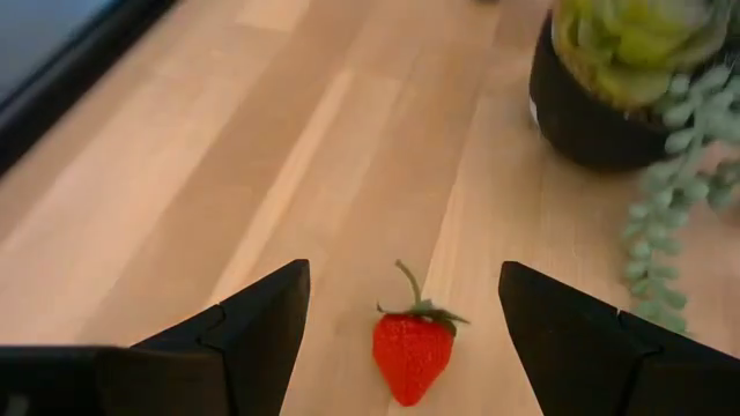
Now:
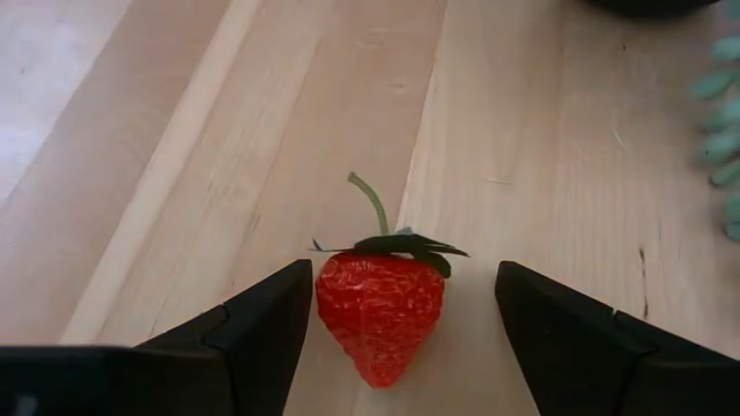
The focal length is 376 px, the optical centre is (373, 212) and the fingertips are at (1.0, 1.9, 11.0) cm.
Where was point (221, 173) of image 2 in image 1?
[299, 243]
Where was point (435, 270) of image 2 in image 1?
[447, 331]
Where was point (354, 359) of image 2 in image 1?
[394, 385]
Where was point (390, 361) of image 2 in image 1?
[418, 387]
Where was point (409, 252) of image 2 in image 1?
[431, 317]
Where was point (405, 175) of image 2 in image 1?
[428, 261]
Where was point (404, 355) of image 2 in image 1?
[427, 385]
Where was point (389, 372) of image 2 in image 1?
[416, 395]
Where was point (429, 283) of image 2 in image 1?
[443, 339]
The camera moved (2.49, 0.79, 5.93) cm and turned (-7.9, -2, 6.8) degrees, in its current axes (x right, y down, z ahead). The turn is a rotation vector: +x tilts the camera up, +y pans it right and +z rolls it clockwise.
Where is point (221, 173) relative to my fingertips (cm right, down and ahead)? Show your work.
Same point in image 1: (299, 243)
Lens distortion: small
With the camera's turn undone = (299, 243) rotated by (7.9, 2, -6.8) degrees = (314, 199)
Parallax in x = 314 − 221 = 93 px
Pixels from centre = 314 − 373 = -59 px
Depth = (focal length × move right − pixels from centre × move ahead) / parallax = (376 × 2.49 − (-59) × 5.93) / 93 = (936.24 − (-349.87)) / 93 = 1286.11 / 93 = 13.8 cm
Right of the camera = (x − centre x) × depth / focal length = (221 − 373) × 13.8 / 376 = -5.6 cm
Down from the camera = (y − centre y) × depth / focal length = (173 − 212) × 13.8 / 376 = -1.4 cm
From the fingertips = (right, down, depth) − fingertips = (-5.6, -1.4, 13.8) − (1.0, 1.9, 11.0) = (-6.6, -3.3, 2.8) cm
Between the fingers? no
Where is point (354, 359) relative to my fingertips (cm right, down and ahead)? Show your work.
Same point in image 1: (394, 385)
Lens distortion: small
With the camera's turn undone = (394, 385) rotated by (7.9, 2, -6.8) degrees = (422, 322)
Parallax in x = 422 − 354 = 68 px
Pixels from centre = 422 − 373 = 49 px
Depth = (focal length × move right − pixels from centre × move ahead) / parallax = (376 × 2.49 − 49 × 5.93) / 68 = (936.24 − 290.57) / 68 = 645.67 / 68 = 9.5 cm
Right of the camera = (x − centre x) × depth / focal length = (354 − 373) × 9.5 / 376 = -0.5 cm
Down from the camera = (y − centre y) × depth / focal length = (359 − 212) × 9.5 / 376 = 3.7 cm
From the fingertips = (right, down, depth) − fingertips = (-0.5, 3.7, 9.5) − (1.0, 1.9, 11.0) = (-1.5, 1.8, -1.5) cm
Between the fingers? maybe
